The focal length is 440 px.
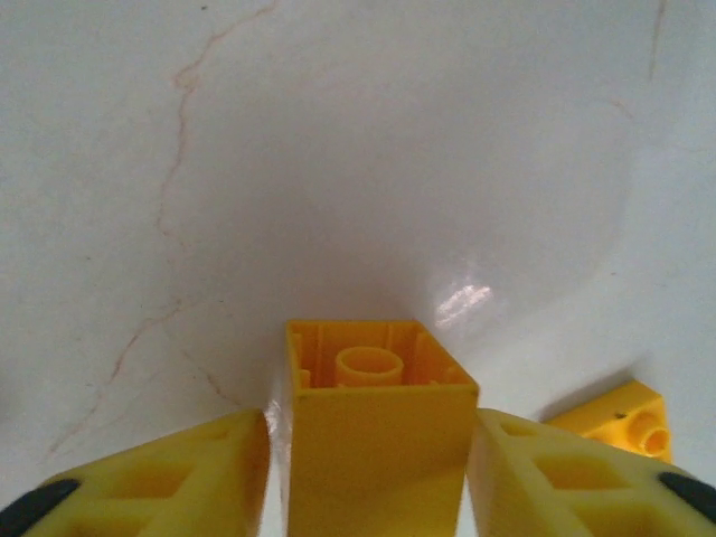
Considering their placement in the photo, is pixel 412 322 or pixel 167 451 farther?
pixel 412 322

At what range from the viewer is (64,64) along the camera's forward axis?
77 mm

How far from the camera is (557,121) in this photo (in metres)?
0.099

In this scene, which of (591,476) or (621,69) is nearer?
(591,476)

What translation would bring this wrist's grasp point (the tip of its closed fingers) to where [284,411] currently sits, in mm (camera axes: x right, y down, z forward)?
(-19, -2, 9)

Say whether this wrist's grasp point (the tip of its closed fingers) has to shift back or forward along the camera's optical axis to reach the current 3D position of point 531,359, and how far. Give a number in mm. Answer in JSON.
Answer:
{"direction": "forward", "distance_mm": 20}

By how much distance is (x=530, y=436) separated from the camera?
3.00 inches

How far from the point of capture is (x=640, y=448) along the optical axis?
0.113m

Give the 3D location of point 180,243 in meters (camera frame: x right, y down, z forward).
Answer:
(-0.036, -0.005, 0.089)

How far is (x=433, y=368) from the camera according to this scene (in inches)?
3.51

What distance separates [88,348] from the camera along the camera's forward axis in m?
0.090

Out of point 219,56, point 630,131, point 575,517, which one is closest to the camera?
point 575,517

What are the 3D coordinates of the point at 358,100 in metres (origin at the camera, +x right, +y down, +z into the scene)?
(0.000, -0.034, 0.089)

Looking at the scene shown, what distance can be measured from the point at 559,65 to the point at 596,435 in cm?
9.1

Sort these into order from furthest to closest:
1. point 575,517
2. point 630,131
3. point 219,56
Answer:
point 630,131 → point 219,56 → point 575,517

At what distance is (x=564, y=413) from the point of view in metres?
0.120

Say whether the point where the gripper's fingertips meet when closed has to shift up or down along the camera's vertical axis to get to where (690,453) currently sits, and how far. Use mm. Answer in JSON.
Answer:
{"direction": "down", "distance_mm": 23}

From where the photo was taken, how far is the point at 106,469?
67 millimetres

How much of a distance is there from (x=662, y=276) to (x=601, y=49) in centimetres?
6.1

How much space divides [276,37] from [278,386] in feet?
0.240

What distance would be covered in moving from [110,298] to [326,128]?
0.182ft

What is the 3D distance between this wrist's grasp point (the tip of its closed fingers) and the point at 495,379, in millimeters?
39

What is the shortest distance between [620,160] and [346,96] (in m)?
0.068

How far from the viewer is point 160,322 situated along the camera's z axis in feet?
0.301

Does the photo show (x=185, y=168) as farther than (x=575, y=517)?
Yes

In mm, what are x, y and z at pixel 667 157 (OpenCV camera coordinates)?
(76, -27, 107)
